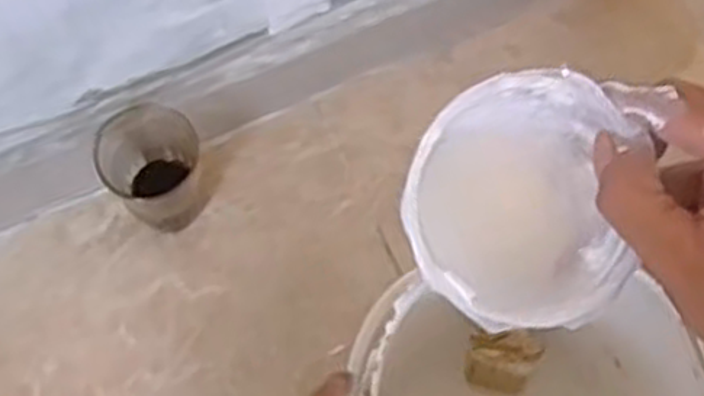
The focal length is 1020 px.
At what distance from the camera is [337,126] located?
30.13 inches

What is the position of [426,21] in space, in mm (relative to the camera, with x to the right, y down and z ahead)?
(55, -129, 766)

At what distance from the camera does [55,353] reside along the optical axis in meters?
0.69

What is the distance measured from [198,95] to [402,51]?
6.42 inches

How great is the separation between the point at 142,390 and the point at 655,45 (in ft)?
1.54

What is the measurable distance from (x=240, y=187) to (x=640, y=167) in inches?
16.05

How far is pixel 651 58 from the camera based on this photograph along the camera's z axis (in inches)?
31.92

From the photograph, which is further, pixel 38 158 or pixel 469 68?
pixel 469 68

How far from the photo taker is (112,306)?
70.1 centimetres

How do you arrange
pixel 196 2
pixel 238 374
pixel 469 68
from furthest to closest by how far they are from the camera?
pixel 469 68 > pixel 238 374 > pixel 196 2

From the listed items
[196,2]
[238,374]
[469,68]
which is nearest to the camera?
[196,2]

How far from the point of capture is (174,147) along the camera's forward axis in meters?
0.69

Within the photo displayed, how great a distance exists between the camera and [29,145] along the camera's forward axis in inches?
26.48

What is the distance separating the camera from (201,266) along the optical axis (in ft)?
2.36

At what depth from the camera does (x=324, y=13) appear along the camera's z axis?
2.293 ft

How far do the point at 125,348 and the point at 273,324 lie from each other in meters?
0.10

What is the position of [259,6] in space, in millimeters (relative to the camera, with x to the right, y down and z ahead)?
(-59, -121, 664)

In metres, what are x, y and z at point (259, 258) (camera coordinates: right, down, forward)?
(-0.067, 0.044, 0.734)

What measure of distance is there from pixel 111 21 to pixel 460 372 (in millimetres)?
315

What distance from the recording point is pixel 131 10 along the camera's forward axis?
0.60 meters

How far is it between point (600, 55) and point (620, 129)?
16.98 inches

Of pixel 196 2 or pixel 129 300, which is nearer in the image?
pixel 196 2
